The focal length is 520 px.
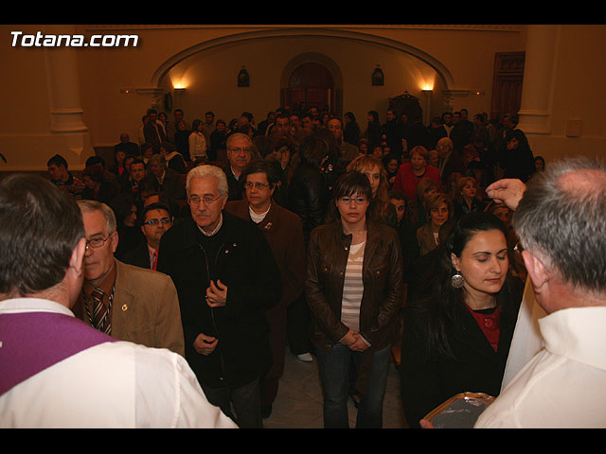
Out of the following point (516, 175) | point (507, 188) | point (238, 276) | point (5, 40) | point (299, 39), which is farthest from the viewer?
point (299, 39)

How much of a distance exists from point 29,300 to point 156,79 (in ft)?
42.1

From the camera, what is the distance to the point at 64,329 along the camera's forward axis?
3.40ft

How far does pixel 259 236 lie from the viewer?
2711mm

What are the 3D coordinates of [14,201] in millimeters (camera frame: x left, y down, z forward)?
(603, -53, 1085)

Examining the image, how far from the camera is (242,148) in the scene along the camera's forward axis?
4.39 meters

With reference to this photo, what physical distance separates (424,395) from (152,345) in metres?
1.13

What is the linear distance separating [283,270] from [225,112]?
1305cm

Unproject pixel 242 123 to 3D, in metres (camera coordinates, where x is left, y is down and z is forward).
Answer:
(1.21, -2.09, 10.46)

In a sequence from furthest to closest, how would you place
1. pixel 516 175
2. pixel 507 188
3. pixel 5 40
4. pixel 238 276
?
1. pixel 5 40
2. pixel 516 175
3. pixel 238 276
4. pixel 507 188

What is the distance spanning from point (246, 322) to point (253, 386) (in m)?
0.35

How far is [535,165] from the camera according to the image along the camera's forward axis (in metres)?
7.41

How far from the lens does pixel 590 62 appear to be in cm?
951

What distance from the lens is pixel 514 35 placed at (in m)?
13.8

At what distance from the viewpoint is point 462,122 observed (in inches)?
430

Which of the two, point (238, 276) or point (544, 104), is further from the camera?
point (544, 104)

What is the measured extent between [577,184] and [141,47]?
43.1ft

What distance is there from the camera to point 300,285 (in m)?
3.45

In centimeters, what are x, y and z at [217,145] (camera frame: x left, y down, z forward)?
(186, -177, 1123)

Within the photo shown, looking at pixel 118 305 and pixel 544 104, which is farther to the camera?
pixel 544 104

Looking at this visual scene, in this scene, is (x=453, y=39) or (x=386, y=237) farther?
(x=453, y=39)

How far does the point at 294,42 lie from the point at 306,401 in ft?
46.3

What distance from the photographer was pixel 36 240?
3.56 ft
